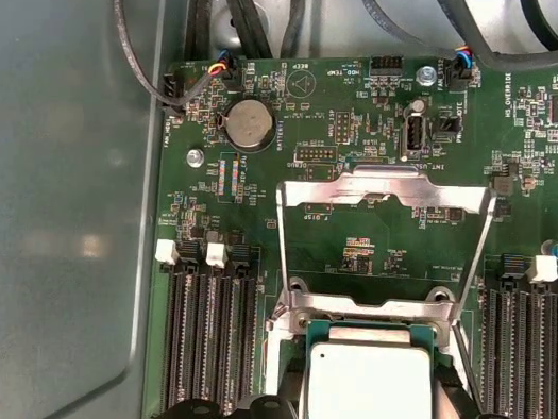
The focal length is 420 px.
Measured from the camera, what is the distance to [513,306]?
15.1cm

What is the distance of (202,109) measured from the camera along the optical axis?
18.1cm

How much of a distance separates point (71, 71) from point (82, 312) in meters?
0.08

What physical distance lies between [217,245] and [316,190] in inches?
1.67

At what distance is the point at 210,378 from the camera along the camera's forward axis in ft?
0.55

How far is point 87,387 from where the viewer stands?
139 millimetres

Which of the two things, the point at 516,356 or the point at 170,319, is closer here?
the point at 516,356

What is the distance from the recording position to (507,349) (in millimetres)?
151

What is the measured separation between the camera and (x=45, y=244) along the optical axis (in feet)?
0.38

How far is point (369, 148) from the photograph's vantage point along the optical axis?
0.17 m

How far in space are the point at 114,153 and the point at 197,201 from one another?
40 mm

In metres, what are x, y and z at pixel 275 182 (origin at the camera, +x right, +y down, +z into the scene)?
(-0.001, -0.011, 0.172)

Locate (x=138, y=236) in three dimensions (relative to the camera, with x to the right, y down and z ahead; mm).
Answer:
(-58, 11, 171)

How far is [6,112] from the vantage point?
0.10 metres

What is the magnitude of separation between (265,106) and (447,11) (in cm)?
7.3

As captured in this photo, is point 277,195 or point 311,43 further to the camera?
point 311,43

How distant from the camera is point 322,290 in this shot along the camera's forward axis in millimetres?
166

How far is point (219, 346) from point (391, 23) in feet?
0.43

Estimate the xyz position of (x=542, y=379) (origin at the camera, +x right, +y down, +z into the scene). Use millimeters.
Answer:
(93, 60, 149)

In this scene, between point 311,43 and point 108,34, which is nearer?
point 108,34

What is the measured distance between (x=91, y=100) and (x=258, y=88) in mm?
68
